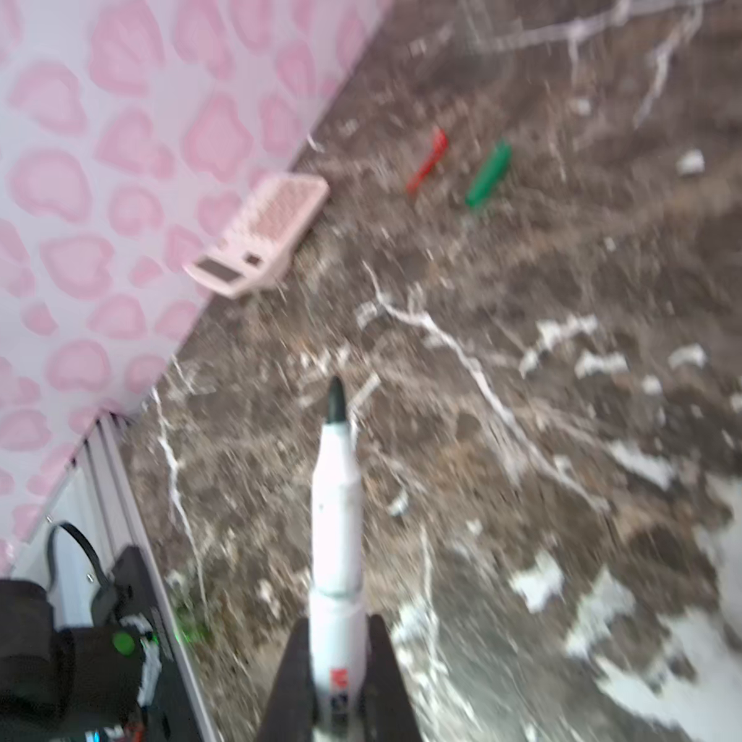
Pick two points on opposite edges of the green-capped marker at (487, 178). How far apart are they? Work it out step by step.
Actual size ≈ 4.6 cm
Endpoints: (469, 206), (509, 146)
Apparent size = sqrt((509 - 469)^2 + (206 - 146)^2) = 72 px
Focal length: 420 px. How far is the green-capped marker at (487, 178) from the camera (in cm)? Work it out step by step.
Distance = focal length * actual size / apparent size = 420 * 4.6 / 72 = 26.8 cm
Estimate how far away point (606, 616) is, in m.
0.17
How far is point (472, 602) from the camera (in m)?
0.21
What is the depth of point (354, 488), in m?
0.07
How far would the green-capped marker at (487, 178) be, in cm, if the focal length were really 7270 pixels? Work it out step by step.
Distance = focal length * actual size / apparent size = 7270 * 4.6 / 72 = 464.5 cm
